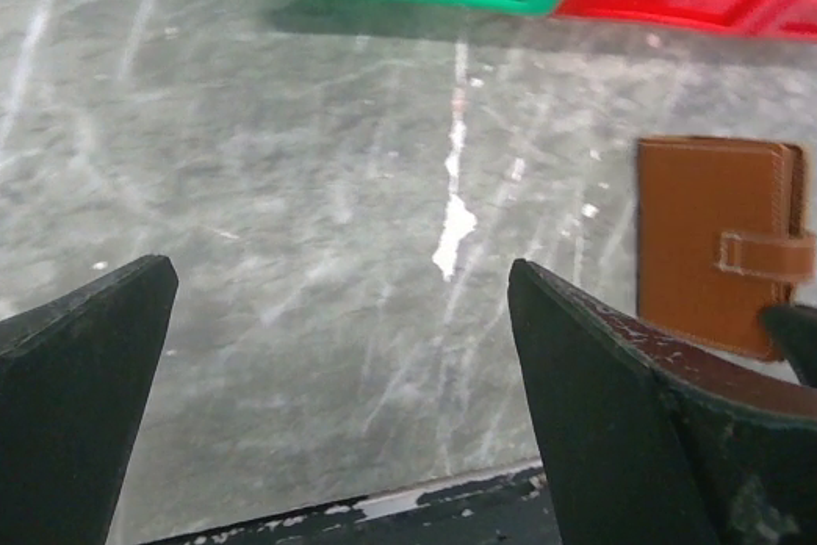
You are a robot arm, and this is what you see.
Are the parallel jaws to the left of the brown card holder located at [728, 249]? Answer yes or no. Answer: Yes.
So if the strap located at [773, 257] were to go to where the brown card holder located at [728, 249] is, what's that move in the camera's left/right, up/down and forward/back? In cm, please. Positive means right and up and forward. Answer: [-1.1, 0.2, 1.6]
